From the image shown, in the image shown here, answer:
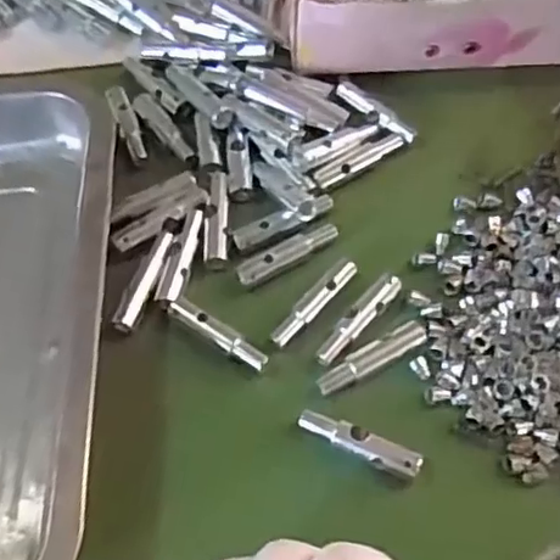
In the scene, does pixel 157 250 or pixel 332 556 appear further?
pixel 157 250

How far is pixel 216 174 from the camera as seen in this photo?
367 millimetres

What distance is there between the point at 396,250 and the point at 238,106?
11.2 cm

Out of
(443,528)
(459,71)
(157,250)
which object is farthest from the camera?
(459,71)

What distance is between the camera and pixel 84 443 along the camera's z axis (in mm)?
276

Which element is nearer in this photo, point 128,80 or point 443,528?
point 443,528

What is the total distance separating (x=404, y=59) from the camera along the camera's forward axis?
0.382m

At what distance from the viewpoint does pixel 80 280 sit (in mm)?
308

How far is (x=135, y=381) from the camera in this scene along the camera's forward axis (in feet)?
1.058

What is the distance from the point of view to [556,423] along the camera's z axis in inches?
11.74

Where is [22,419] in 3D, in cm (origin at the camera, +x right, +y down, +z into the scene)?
(-11.2, 6.1, 32.2)

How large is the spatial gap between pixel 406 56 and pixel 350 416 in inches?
7.65

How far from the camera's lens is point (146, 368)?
32.6cm

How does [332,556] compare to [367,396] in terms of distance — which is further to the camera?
[367,396]

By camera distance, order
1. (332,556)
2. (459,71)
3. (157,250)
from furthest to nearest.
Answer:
(459,71)
(157,250)
(332,556)

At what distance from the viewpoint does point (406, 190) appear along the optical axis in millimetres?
362

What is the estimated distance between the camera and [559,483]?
29.0 cm

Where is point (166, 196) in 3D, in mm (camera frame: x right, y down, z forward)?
(-56, -41, 358)

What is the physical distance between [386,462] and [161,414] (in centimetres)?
9.8

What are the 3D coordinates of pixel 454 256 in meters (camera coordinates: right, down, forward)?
(0.082, -0.011, 0.339)

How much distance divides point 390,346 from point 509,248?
3.03 inches

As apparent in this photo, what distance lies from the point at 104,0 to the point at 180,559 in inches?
12.28

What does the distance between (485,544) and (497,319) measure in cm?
9.3
